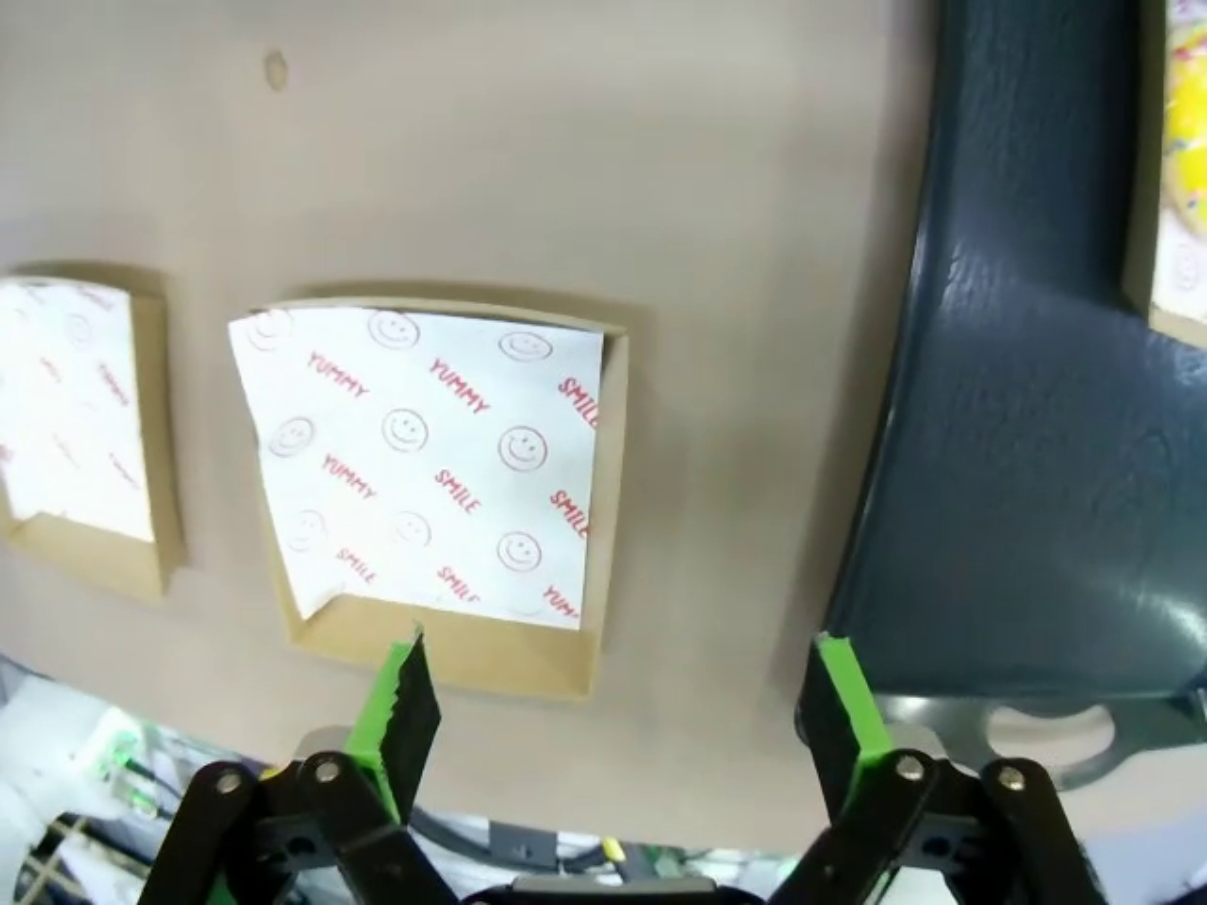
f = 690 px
> The empty paper-lined box width? In inches, please.
5.3in
> Work out how far the empty paper-lined box is from the camera's viewpoint. In inches, please.
10.1in
